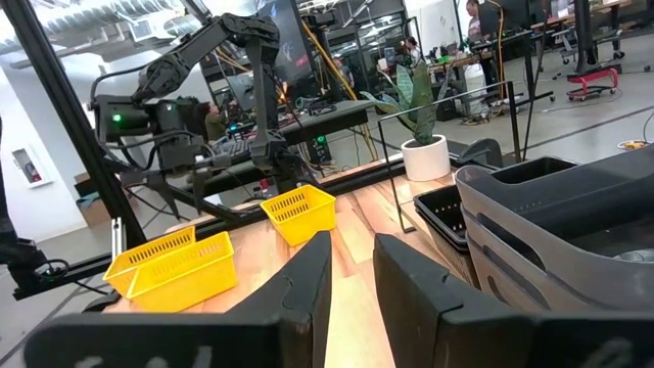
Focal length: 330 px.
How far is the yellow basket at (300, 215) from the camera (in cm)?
59.5
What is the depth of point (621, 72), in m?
3.932
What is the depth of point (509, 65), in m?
3.594
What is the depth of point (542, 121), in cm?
335.3
